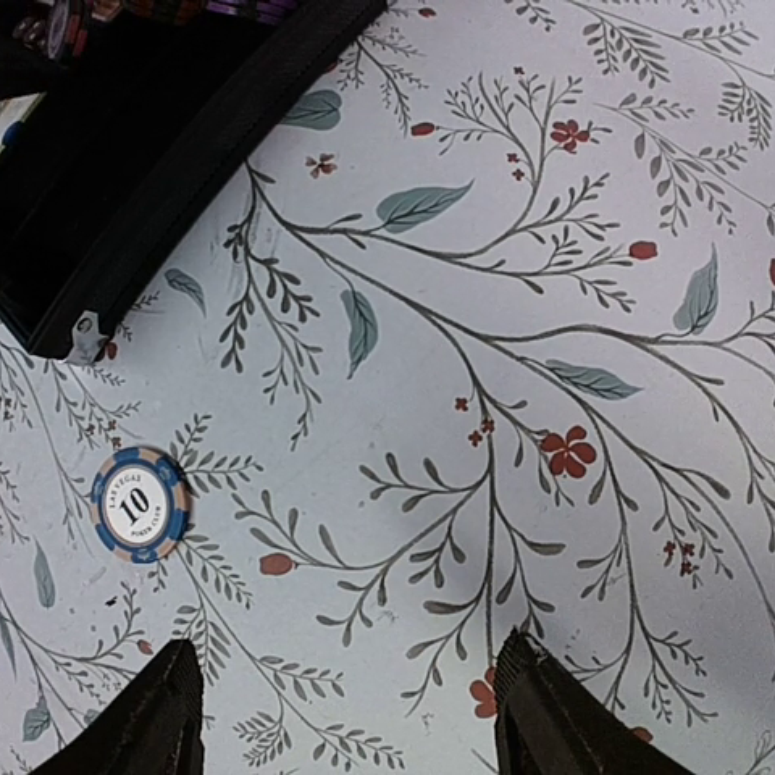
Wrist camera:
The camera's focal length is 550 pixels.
* **hand lateral shift for the chip located at [139, 499]:** Left: 6.9cm.
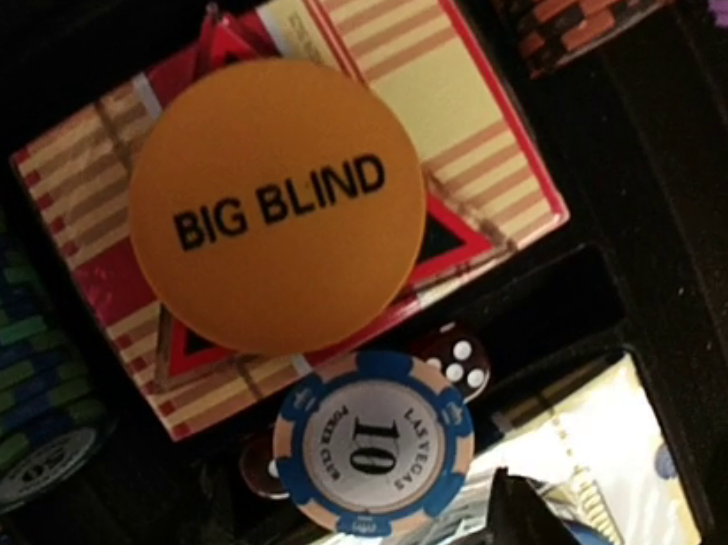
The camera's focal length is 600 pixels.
* **hand lateral shift for the orange disc:** Left: 1.3cm.
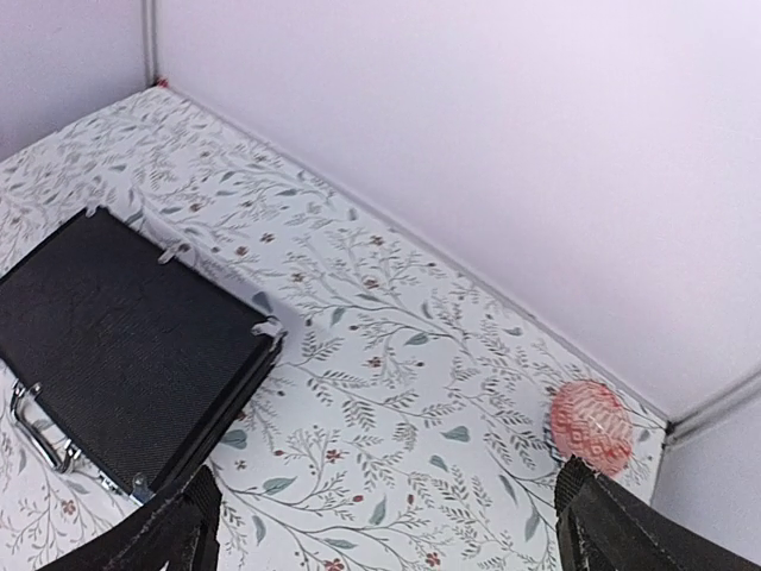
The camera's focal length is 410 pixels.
* **hand lateral shift for the handle:** Left: 30.2cm.
